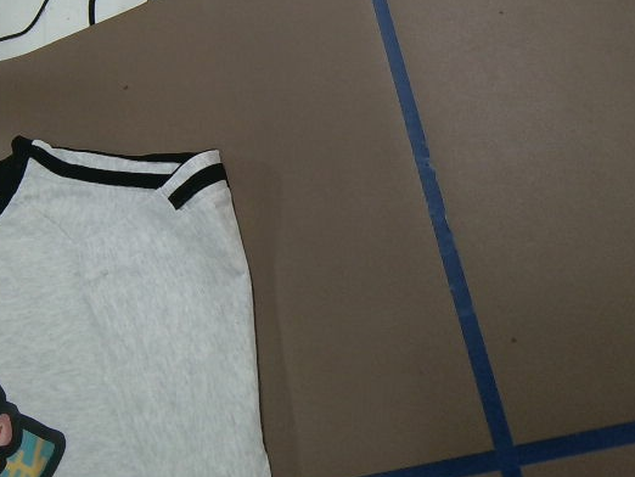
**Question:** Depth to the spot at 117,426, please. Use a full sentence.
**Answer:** The camera's distance to the spot at 117,426 comes out to 0.373 m.

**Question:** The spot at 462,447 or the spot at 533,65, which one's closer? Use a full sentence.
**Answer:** Of the spot at 533,65 and the spot at 462,447, the camera is closer to the spot at 462,447.

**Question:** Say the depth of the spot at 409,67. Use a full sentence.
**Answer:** The spot at 409,67 sits 0.381 m from the camera.

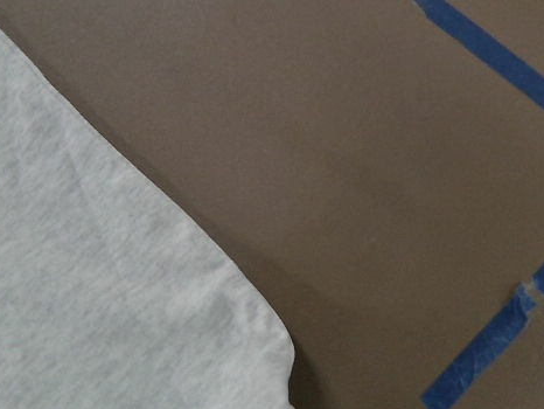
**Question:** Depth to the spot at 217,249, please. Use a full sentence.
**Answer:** The camera's distance to the spot at 217,249 comes out to 0.215 m.

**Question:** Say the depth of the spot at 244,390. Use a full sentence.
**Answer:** The spot at 244,390 sits 0.204 m from the camera.

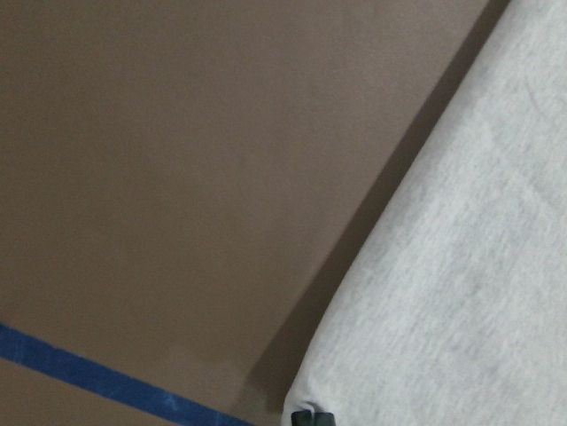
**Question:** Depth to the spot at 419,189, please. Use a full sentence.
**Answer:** The camera's distance to the spot at 419,189 comes out to 0.176 m.

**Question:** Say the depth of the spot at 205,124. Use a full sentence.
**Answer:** The spot at 205,124 sits 0.144 m from the camera.

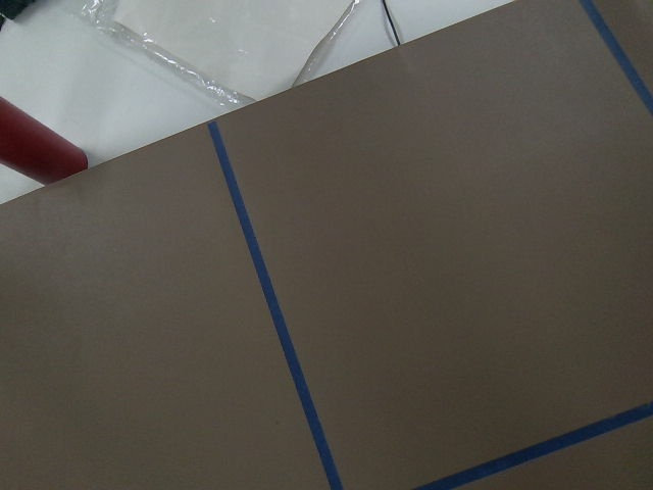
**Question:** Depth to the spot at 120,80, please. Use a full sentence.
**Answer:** The camera's distance to the spot at 120,80 comes out to 0.648 m.

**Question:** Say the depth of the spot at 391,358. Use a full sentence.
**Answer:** The spot at 391,358 sits 0.425 m from the camera.

